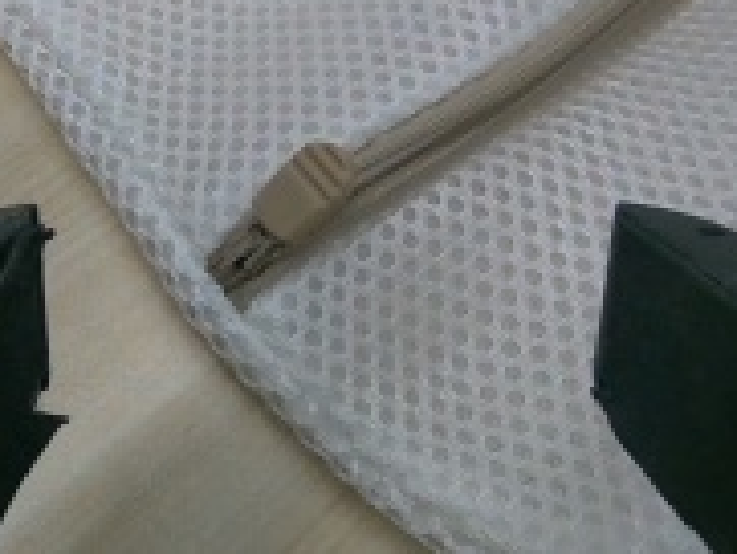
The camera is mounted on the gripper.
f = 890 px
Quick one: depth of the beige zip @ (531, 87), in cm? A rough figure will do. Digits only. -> 17
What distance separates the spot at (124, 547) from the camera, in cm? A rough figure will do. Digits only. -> 13
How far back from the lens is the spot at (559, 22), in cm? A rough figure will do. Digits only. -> 18
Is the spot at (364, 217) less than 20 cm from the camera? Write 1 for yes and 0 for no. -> 1
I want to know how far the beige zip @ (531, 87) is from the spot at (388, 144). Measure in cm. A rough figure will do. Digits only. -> 3
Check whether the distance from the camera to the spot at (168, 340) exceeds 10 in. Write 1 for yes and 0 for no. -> 0
